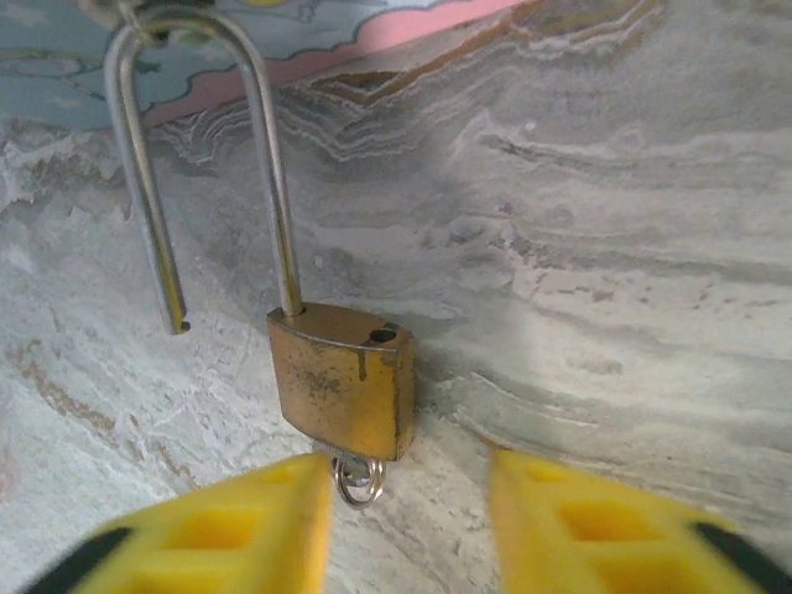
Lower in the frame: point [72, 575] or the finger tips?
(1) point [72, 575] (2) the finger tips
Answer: (1) point [72, 575]
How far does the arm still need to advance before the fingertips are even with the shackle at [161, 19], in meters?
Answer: 0.013 meters
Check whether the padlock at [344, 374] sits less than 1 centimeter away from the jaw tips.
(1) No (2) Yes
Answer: (1) No
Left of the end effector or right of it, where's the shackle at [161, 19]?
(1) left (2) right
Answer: (1) left
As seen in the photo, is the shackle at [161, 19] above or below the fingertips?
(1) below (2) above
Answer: (2) above
